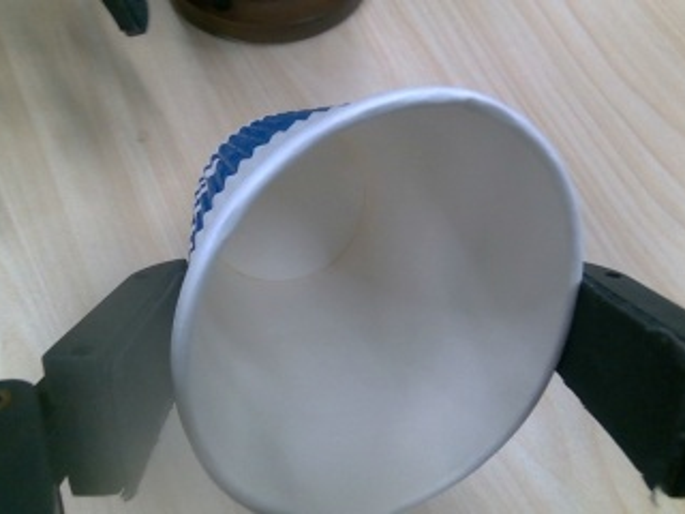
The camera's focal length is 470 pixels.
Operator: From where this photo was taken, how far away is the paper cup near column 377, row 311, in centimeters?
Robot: 14.0 cm
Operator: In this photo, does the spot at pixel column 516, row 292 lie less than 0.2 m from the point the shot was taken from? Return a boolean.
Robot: True
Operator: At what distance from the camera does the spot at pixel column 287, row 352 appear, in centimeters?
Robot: 12.6 cm
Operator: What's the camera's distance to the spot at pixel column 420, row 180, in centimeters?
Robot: 11.5 cm
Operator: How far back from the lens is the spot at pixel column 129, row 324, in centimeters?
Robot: 6.9 cm
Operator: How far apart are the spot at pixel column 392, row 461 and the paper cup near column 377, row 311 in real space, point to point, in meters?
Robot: 0.052 m
